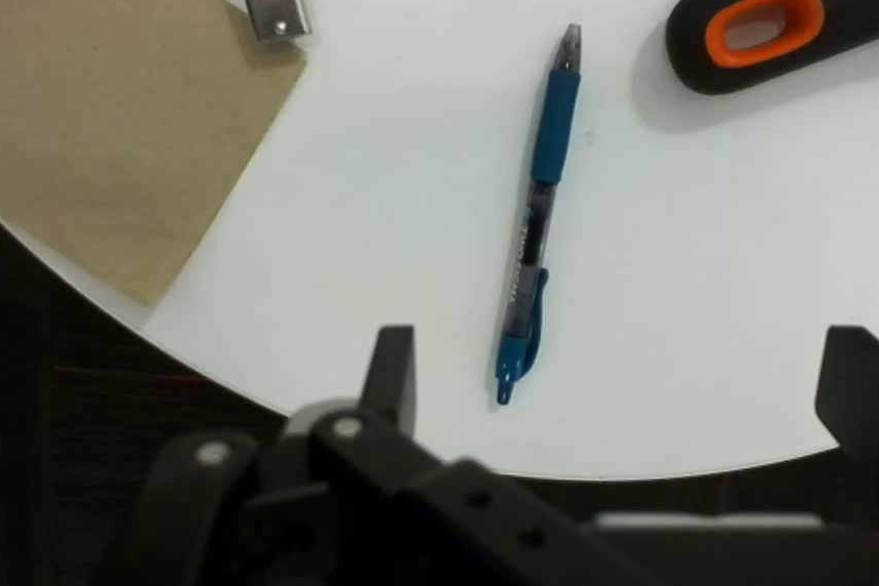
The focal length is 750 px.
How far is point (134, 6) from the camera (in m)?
0.25
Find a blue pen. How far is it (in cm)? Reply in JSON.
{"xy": [520, 333], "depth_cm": 28.4}
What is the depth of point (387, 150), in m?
0.27
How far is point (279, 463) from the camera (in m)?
0.11
